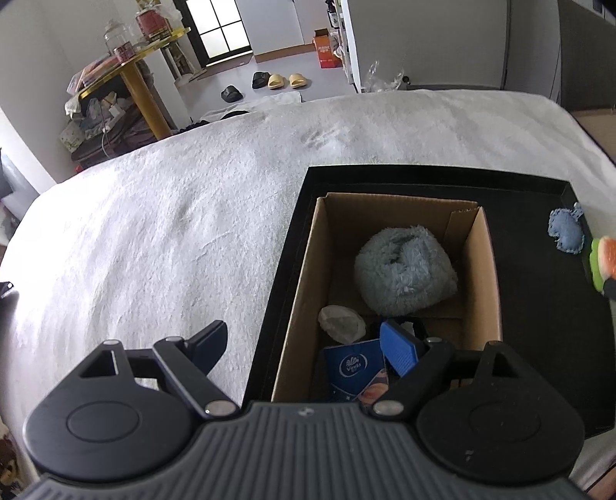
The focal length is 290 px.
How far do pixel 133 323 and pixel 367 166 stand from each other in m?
0.381

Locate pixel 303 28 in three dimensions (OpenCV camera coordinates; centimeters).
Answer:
(-1.7, -189.9, 182.7)

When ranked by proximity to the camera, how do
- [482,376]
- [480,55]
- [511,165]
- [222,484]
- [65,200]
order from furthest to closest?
1. [480,55]
2. [65,200]
3. [511,165]
4. [482,376]
5. [222,484]

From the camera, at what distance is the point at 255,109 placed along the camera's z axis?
1473mm

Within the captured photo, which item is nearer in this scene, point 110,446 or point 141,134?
point 110,446

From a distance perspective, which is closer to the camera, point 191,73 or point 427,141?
point 427,141

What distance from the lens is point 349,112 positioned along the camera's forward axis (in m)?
0.511

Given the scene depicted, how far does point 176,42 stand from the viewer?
2.084 m

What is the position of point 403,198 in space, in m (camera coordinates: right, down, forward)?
(0.083, -0.048, 0.229)

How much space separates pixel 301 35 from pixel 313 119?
2123mm

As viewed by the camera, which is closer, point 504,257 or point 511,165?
point 504,257

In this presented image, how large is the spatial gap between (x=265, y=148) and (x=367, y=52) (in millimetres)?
1083

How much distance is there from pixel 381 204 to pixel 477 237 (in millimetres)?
90

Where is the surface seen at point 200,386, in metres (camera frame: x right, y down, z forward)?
(-0.029, 0.036, 0.068)

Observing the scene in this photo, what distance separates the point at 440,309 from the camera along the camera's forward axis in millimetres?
249

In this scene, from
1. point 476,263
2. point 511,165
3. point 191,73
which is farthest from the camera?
point 191,73

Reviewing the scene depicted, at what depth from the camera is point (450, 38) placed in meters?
0.991

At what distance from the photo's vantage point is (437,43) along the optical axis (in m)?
1.029

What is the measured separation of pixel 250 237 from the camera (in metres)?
0.374

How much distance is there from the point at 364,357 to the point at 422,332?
6.1 cm

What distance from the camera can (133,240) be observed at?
44.3 cm

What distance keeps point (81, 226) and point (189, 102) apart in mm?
1870

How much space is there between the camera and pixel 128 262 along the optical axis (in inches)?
16.32
